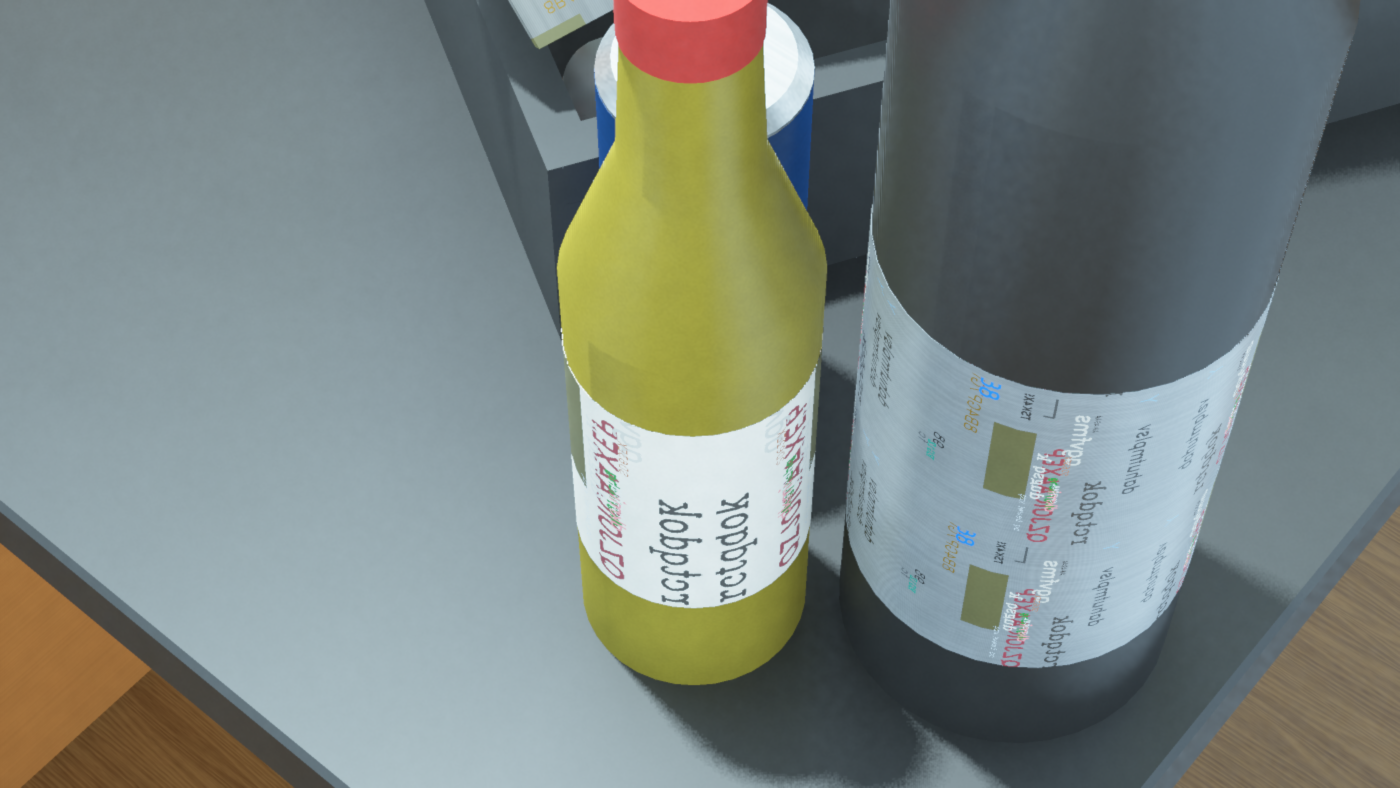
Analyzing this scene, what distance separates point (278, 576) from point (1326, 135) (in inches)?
13.52

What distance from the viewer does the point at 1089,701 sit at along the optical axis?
616 millimetres

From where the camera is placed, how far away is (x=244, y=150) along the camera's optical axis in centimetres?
74.3

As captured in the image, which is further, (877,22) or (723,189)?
(877,22)

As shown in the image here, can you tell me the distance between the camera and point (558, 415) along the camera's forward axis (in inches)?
27.01

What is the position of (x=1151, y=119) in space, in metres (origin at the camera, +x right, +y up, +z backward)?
(0.081, 0.049, -0.435)

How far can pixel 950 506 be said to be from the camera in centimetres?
54.9

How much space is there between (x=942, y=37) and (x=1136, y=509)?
141 mm

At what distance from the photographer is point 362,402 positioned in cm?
68.9

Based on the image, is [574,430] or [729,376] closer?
[729,376]

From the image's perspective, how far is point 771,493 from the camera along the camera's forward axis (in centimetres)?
57.3

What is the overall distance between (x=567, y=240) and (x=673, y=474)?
0.060 metres

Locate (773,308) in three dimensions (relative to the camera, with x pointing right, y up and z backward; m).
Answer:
(0.016, 0.018, -0.521)

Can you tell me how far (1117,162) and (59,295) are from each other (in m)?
0.377

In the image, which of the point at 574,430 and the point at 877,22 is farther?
the point at 877,22

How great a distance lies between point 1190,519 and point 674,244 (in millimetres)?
147

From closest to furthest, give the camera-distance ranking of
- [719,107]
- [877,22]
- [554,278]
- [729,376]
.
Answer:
[719,107]
[729,376]
[554,278]
[877,22]

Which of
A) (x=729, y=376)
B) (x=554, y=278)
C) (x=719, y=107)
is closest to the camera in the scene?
(x=719, y=107)

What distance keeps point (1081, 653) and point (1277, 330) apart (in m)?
0.157

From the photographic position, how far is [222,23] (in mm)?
774

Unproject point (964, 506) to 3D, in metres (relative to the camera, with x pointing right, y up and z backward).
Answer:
(0.059, -0.025, -0.545)

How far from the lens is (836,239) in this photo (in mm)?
708

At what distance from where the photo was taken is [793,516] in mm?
593
